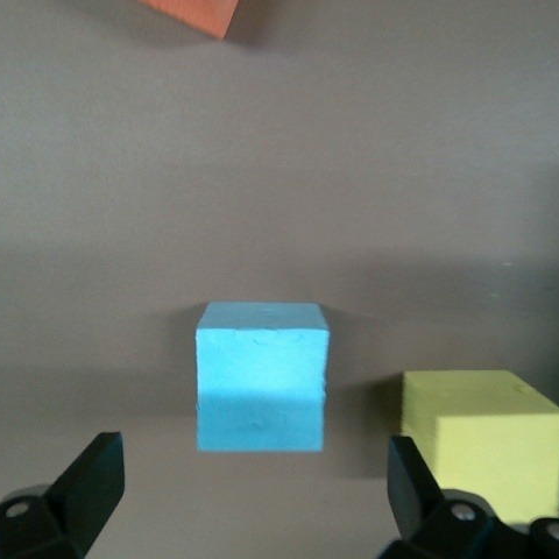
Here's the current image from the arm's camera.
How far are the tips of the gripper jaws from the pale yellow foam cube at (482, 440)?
I estimate 118 mm.

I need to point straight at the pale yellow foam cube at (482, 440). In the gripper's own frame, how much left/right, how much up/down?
Go 105 mm to the right and 23 mm down.

